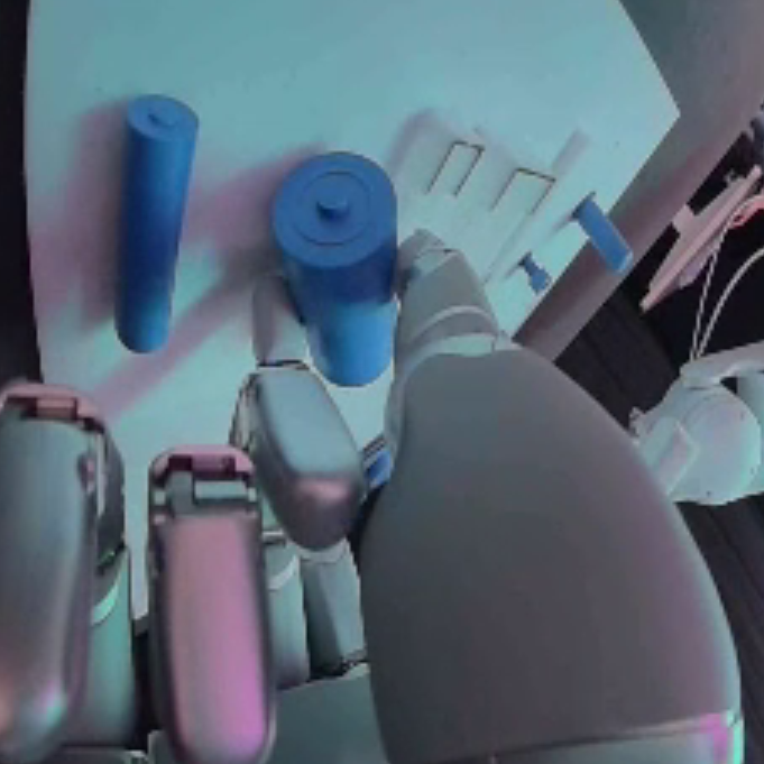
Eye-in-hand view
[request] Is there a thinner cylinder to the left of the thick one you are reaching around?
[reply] Yes, a thinner cylinder is to the left of the thick one.
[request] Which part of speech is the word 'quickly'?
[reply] An adverb
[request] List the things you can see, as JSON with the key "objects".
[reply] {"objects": ["thick cylinder", "thin cylinder", "small peg-like pieces", "pale board with rectangular outlines", "table", "robot fingers", "cables"]}
[request] What's the biggest dimension of the blue rod at (153, 220)? Reply in plain English.
[reply] around 4.8 cm
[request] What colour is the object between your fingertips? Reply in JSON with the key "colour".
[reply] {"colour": "blue"}
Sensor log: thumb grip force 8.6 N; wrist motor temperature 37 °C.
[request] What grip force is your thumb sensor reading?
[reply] 8.6 N
